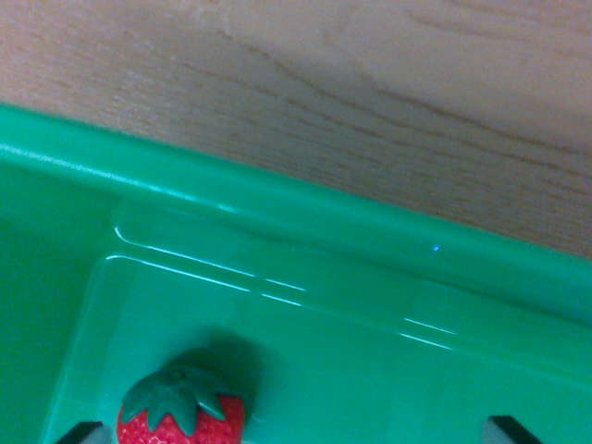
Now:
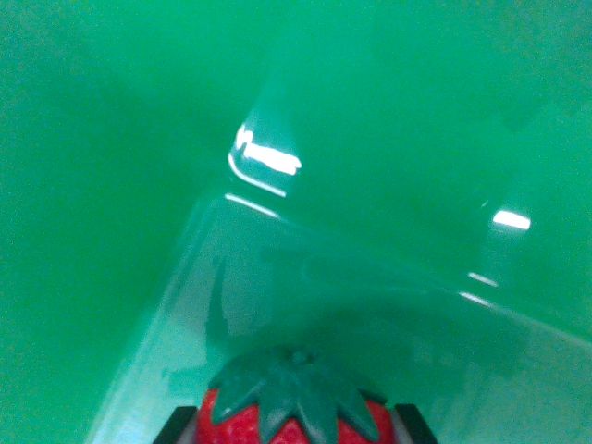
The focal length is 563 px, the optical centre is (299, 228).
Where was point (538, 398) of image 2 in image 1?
[364, 374]
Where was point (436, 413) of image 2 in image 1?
[293, 396]
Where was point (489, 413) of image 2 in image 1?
[331, 390]
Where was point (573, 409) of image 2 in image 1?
[390, 379]
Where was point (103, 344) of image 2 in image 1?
[40, 380]
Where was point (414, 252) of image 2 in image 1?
[264, 280]
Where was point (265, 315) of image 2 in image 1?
[161, 342]
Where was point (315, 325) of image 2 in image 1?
[199, 343]
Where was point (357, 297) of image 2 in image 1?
[227, 319]
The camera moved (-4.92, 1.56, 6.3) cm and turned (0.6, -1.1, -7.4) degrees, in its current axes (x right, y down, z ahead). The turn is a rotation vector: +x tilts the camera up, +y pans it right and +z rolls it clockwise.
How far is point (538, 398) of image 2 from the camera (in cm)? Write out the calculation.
Same point in image 1: (364, 374)
Lens distortion: small
Without the rotation = (364, 374) rotated by (-0.6, 1.1, 7.4) degrees = (355, 389)
Parallax in x = 355 - 538 = -183 px
Pixels from centre = 355 - 299 = 56 px
Depth = (focal length * move right - pixels from centre * move ahead) / parallax = (563 * (-4.92) - 56 * 6.3) / (-183) = (-2769.96 - 352.8) / (-183) = -3122.76 / (-183) = 17.1 cm
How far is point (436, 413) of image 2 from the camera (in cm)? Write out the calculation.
Same point in image 1: (293, 396)
Lens distortion: small
Without the rotation = (293, 396) rotated by (-0.6, 1.1, 7.4) degrees = (282, 401)
Parallax in x = 282 - 436 = -154 px
Pixels from centre = 282 - 299 = -17 px
Depth = (focal length * move right - pixels from centre * move ahead) / parallax = (563 * (-4.92) - (-17) * 6.3) / (-154) = (-2769.96 - (-107.1)) / (-154) = -2662.86 / (-154) = 17.3 cm
